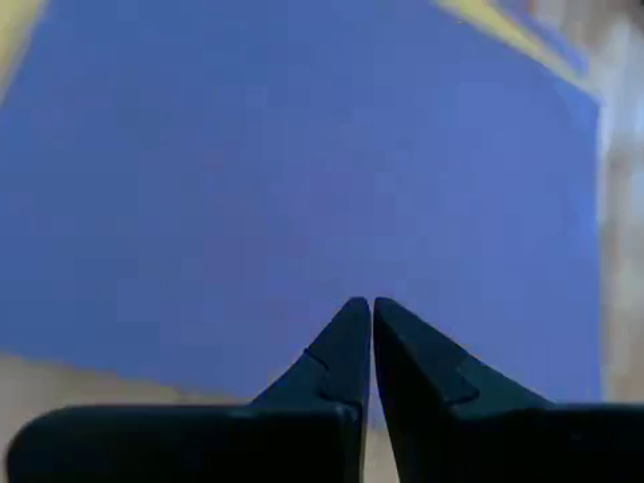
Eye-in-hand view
Which is further into the scene, point x=140, y=420 or point x=112, y=106?
A: point x=140, y=420
B: point x=112, y=106
-> B: point x=112, y=106
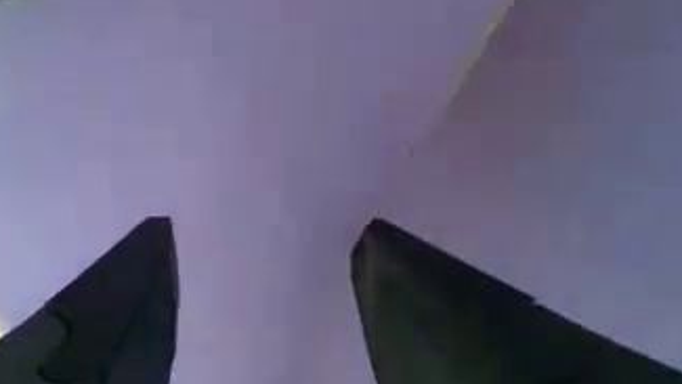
Which is further into the scene, point x=573, y=317 or point x=19, y=338?
A: point x=19, y=338
B: point x=573, y=317
-> B: point x=573, y=317
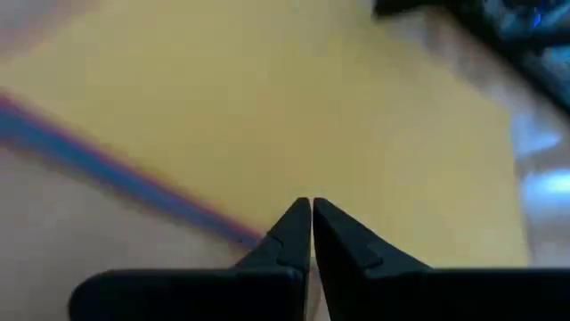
Which is further into the scene, point x=226, y=37 or point x=230, y=234?
A: point x=226, y=37
B: point x=230, y=234
-> A: point x=226, y=37
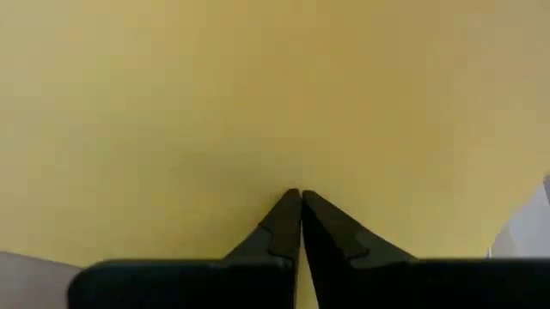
Which is further into the scene, point x=56, y=287 or point x=270, y=147?
A: point x=270, y=147
B: point x=56, y=287
-> A: point x=270, y=147
